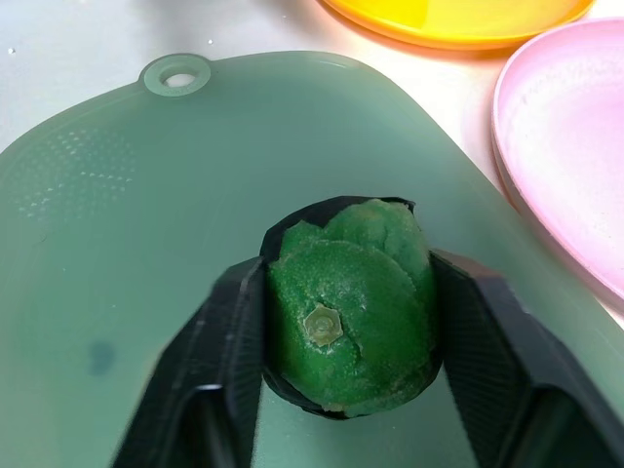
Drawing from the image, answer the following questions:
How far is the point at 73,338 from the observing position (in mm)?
139

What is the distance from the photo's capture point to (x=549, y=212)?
0.563 feet

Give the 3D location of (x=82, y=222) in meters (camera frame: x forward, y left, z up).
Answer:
(0.162, 0.096, 0.004)

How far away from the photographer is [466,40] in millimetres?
218

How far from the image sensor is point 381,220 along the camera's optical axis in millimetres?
92

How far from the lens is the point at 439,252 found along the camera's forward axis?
3.81 inches

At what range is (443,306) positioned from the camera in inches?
3.51

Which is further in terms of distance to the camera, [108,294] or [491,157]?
[491,157]

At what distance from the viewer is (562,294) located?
5.99 inches

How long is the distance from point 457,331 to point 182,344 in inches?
2.19

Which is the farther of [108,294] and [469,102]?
[469,102]

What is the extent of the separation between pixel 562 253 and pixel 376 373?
0.12 m

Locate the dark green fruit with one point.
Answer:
(350, 305)

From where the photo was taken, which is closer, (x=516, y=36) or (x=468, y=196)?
(x=468, y=196)

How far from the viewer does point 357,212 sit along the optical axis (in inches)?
3.67

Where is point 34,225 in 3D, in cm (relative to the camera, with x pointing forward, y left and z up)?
(16.1, 11.5, 0.3)

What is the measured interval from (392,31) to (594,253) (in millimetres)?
156
